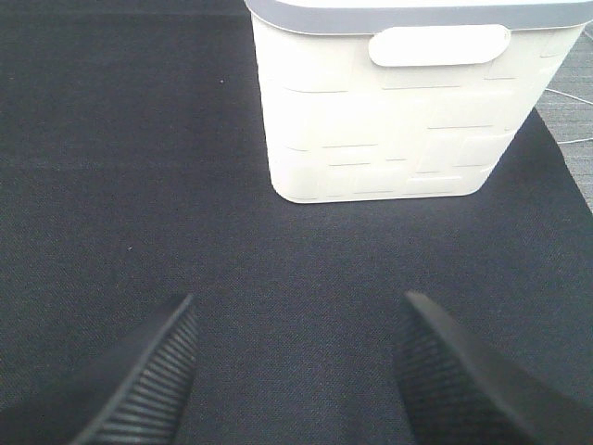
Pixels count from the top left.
Which of these is closer to the viewer: the spot at (x=134, y=113) or the spot at (x=498, y=300)?
Answer: The spot at (x=498, y=300)
depth check: the spot at (x=40, y=352) vs the spot at (x=233, y=161), which is farther
Answer: The spot at (x=233, y=161)
Along the viewing direction, how far away is the spot at (x=449, y=226)? Roughly is fine.
Answer: 44 cm
Please report the distance between the lens and the spot at (x=60, y=28). Roughly is fine.
Answer: 63 cm
what depth is the spot at (x=70, y=393) at
Roughly is fine.
Answer: 8 cm
how far the spot at (x=233, y=161) from the spot at (x=60, y=28)
Roughly is fine.
Answer: 35 cm
what is distance between the spot at (x=498, y=300) and the spot at (x=70, y=393)
Roughly is fine.
Answer: 38 cm
